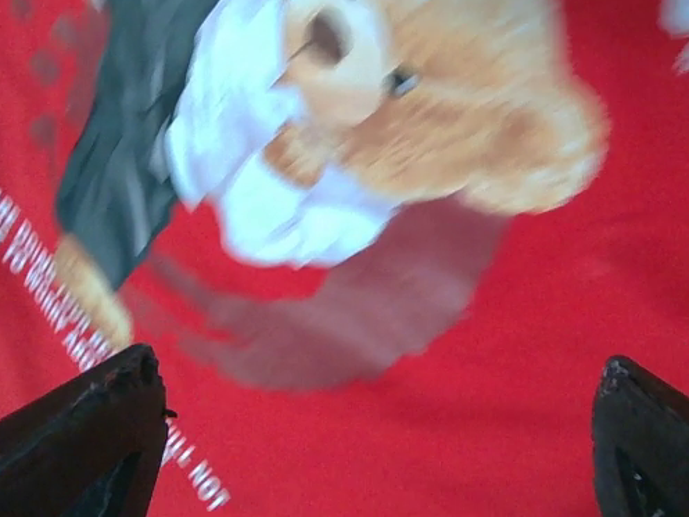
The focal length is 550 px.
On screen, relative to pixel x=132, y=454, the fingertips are higher.
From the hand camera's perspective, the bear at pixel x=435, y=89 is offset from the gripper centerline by 1.5cm up.
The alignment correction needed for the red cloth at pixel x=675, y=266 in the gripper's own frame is 9.1cm right and 2.6cm down.
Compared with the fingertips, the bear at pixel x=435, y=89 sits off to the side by 1.9cm right.
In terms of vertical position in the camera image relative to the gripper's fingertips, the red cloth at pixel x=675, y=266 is further up.
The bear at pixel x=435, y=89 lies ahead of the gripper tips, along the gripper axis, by 11.5cm.
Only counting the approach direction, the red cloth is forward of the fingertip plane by 6.8cm.
